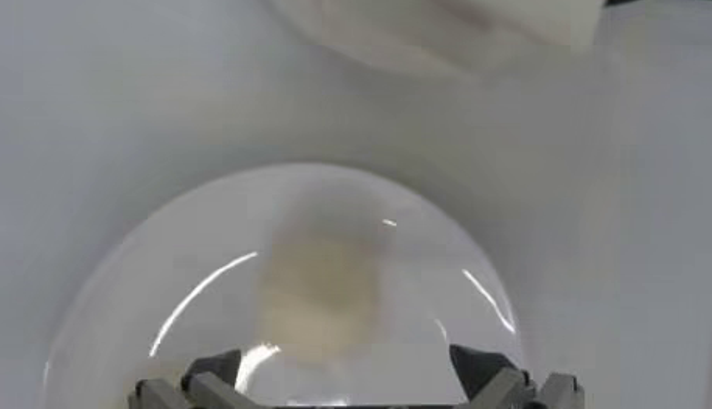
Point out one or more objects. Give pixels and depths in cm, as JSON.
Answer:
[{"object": "bun", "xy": [319, 297], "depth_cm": 33.3}]

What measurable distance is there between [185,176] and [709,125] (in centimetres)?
41.6

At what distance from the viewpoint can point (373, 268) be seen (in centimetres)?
34.3

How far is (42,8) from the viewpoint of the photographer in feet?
0.985

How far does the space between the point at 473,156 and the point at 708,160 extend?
212 millimetres

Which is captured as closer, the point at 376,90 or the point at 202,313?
the point at 202,313

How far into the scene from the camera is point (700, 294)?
42.9cm

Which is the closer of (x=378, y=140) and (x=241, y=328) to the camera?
(x=241, y=328)

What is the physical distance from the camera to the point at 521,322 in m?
0.381

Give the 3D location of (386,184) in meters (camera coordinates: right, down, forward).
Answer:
(0.019, -0.012, 0.330)

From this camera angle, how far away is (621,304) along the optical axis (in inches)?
16.03

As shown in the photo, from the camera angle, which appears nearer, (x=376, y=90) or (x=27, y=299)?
(x=27, y=299)

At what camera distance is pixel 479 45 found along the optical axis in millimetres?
226

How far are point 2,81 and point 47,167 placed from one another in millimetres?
55

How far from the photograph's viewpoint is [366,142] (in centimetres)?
35.5

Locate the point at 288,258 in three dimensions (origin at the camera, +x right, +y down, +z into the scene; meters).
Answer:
(-0.044, 0.035, 0.326)

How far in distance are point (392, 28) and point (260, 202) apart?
0.138 meters

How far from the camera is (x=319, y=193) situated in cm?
32.2
